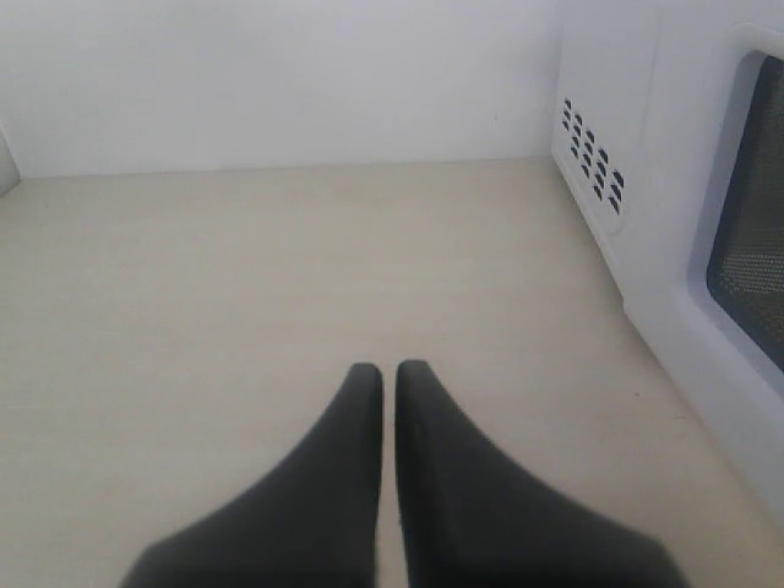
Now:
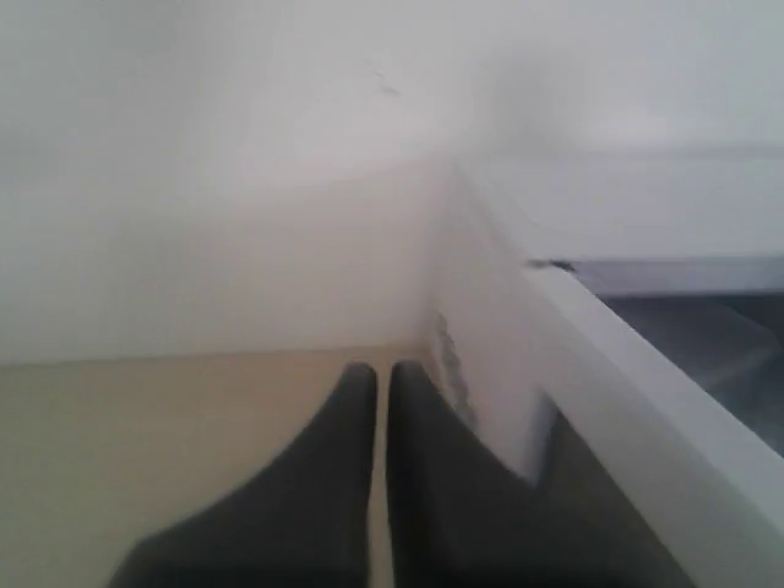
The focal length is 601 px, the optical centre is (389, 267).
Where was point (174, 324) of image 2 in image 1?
[256, 114]
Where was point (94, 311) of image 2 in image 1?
[174, 98]
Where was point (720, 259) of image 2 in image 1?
out of view
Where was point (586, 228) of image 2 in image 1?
out of view
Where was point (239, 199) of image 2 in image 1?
out of view
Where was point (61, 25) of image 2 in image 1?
out of view
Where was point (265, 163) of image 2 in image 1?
out of view
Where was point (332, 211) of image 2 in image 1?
out of view
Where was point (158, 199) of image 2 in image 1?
out of view
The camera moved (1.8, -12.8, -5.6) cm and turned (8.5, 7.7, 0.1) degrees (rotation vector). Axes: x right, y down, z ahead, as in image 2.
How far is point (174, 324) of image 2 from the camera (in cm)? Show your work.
In image 1: (256, 114)
Lens distortion: small
With the camera's turn undone = (256, 114) rotated by (-8.5, -7.7, -0.1) degrees = (173, 202)
Parallax in y = 202 − 324 = -122 px
Pixels from centre = 202 − 267 = -65 px
Depth = (focal length × move down − pixels from centre × move ahead) ÷ parallax = (601 × (-12.8) − (-65) × (-5.6)) ÷ (-122) = (-7692.8 − 364) ÷ (-122) = -8056.8 ÷ (-122) = 66.0 cm
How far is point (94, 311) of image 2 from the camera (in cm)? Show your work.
In image 1: (174, 98)
Lens distortion: small
With the camera's turn undone = (174, 98) rotated by (-8.5, -7.7, -0.1) degrees = (86, 185)
Parallax in y = 185 − 311 = -126 px
Pixels from centre = 185 − 267 = -82 px
Depth = (focal length × move down − pixels from centre × move ahead) ÷ parallax = (601 × (-12.8) − (-82) × (-5.6)) ÷ (-126) = (-7692.8 − 459.2) ÷ (-126) = -8152 ÷ (-126) = 64.7 cm
